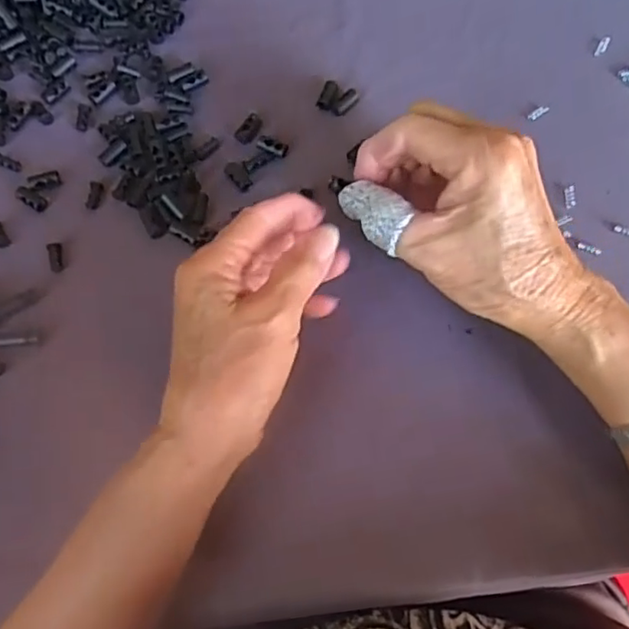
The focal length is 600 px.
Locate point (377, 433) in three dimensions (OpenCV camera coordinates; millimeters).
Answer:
(33, 63, 316)

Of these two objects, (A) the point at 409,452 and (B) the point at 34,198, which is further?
(B) the point at 34,198

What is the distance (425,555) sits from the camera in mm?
300

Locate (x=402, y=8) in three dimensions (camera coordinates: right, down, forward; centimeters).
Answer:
(6.1, -21.1, 41.5)

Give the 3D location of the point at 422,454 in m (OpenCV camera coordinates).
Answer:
(0.056, 0.072, 0.311)

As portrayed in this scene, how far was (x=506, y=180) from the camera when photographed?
0.258 m

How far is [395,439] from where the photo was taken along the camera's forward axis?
12.38 inches

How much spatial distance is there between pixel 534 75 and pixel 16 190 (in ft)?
1.101

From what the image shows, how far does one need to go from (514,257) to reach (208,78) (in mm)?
236

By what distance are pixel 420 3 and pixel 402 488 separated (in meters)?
0.325

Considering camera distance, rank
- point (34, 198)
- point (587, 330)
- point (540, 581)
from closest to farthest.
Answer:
point (587, 330) < point (540, 581) < point (34, 198)

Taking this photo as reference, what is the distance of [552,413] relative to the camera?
316mm

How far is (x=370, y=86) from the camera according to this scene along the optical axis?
0.390 m

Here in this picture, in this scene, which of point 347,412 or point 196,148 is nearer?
point 347,412

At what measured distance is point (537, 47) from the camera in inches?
15.87

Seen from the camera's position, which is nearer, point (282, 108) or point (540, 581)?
point (540, 581)

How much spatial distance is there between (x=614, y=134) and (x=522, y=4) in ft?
0.383

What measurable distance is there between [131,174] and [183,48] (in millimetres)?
98

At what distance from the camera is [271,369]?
257 mm

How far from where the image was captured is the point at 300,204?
1.011ft

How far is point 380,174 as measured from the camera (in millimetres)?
298

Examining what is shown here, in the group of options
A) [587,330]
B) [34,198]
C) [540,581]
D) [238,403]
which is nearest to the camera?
[238,403]

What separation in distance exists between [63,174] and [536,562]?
13.70 inches
